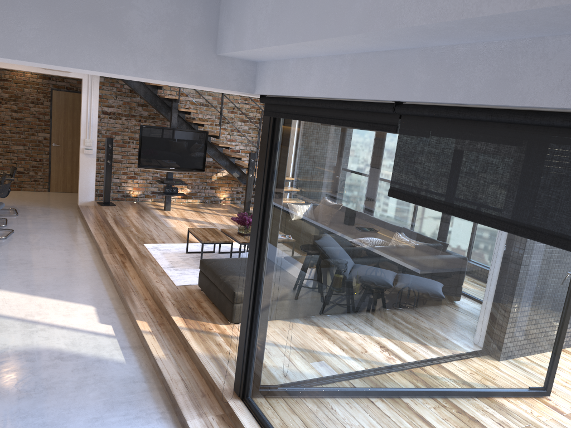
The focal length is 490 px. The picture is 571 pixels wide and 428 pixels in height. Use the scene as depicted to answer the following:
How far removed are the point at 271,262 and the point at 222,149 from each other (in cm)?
673

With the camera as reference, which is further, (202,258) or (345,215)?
(202,258)

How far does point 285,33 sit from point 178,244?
526cm

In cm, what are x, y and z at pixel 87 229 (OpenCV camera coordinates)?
(-317, 13, 791)

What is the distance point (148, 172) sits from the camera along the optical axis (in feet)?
31.2

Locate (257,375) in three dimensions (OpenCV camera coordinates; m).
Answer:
(-0.18, 1.02, 3.27)

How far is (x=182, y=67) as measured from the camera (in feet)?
8.92

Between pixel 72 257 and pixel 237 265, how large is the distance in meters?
2.69

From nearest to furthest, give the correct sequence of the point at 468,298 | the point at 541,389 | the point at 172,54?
the point at 541,389, the point at 468,298, the point at 172,54

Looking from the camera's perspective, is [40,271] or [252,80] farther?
[40,271]

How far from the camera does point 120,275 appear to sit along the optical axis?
5804 mm

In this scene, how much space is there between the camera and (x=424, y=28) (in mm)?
1406

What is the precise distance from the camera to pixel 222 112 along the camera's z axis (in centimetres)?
886

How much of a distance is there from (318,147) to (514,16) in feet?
4.98

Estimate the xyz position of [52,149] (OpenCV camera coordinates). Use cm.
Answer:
(-482, -150, 1023)

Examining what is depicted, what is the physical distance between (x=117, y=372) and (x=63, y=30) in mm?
2637

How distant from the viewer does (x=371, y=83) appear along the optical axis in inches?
77.6

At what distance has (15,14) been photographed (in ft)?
7.58

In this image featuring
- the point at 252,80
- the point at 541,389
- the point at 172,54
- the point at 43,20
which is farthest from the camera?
the point at 252,80

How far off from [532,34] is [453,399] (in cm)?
125

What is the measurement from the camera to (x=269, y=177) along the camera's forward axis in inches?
122

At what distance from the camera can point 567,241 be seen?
1.33 m

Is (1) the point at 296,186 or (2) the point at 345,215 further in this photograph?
(1) the point at 296,186
